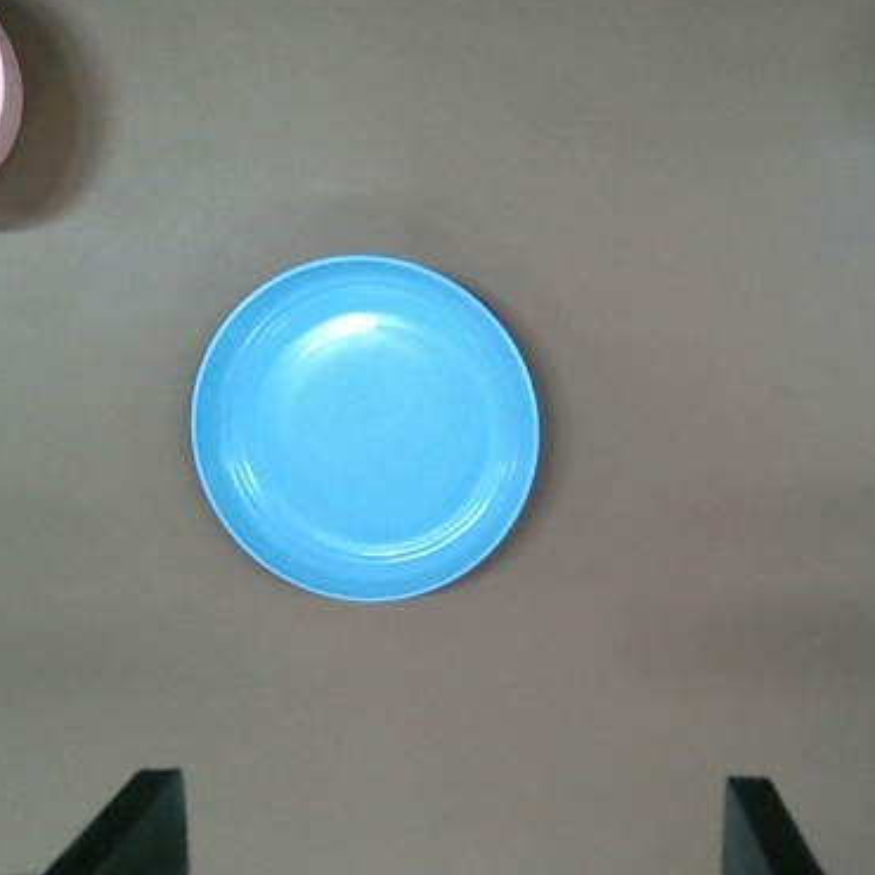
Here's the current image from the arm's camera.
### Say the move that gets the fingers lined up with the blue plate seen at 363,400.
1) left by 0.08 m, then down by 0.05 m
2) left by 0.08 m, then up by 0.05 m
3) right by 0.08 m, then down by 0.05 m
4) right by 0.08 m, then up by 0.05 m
2

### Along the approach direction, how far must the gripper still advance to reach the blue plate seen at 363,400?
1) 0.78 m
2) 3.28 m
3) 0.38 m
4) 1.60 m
3

